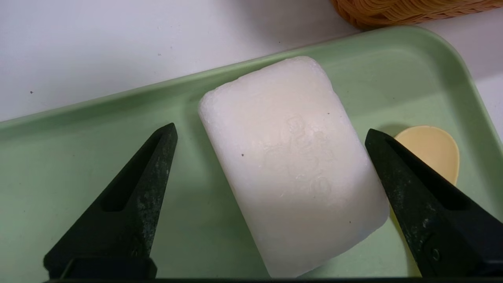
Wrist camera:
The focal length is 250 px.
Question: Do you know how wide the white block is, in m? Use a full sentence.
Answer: The breadth of the white block is about 0.057 m.

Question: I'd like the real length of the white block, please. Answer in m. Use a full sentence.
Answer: Based on the photo, the length of the white block is estimated at 0.082 m.

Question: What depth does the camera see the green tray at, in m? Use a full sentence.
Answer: The depth of the green tray is 0.122 m.

